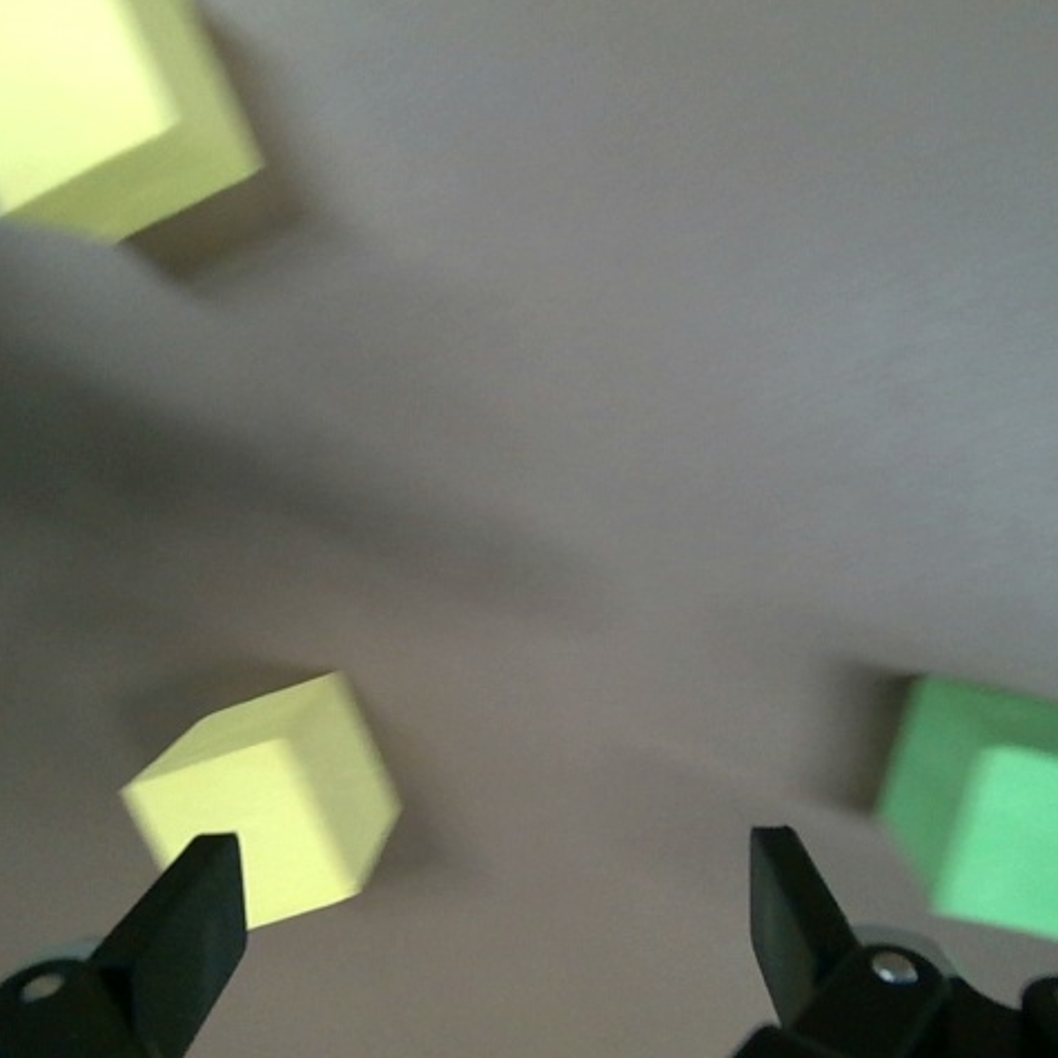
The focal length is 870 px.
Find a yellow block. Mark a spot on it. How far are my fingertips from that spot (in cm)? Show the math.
Where the fingertips would meet: at (498, 840), depth ≈ 16.4 cm
Yellow block: at (279, 769), depth ≈ 27.3 cm
Ahead = object depth - fingertip depth = 27.3 - 16.4 = 10.9 cm
Right of the fingertips ≈ -7.7 cm
Down from the fingertips ≈ 1.7 cm
Total distance = √(ahead² + right² + down²) = √(10.9² + (-7.7)² + 1.7²) = 13.5 cm
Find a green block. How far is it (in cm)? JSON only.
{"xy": [1032, 823], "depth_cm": 26.6}
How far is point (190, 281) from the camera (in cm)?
30.9
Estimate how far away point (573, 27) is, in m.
0.282
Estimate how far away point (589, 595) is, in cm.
32.1
